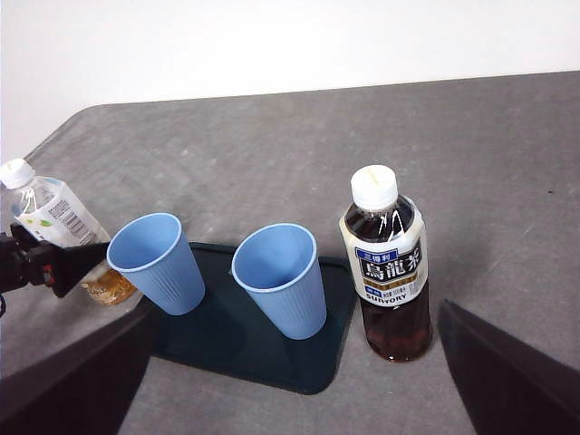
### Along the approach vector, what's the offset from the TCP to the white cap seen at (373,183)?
around 162 millimetres

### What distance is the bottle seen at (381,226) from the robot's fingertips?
around 173 millimetres

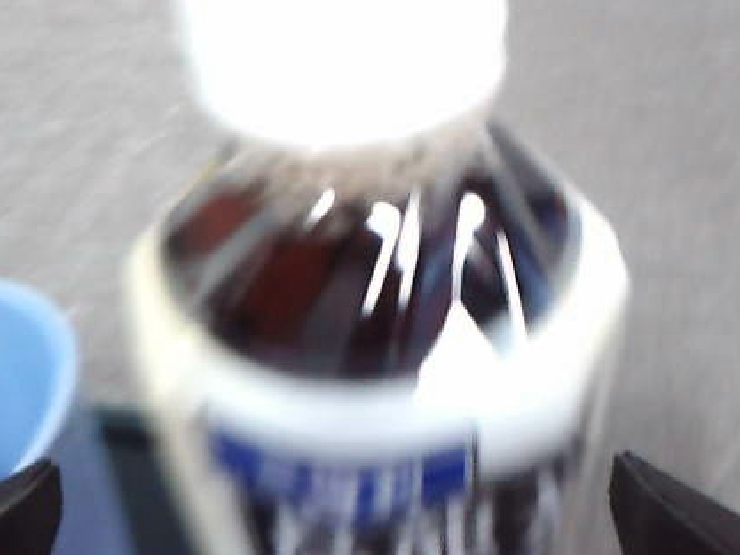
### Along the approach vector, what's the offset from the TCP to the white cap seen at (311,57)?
around 12 millimetres

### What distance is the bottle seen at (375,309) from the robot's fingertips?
around 51 millimetres

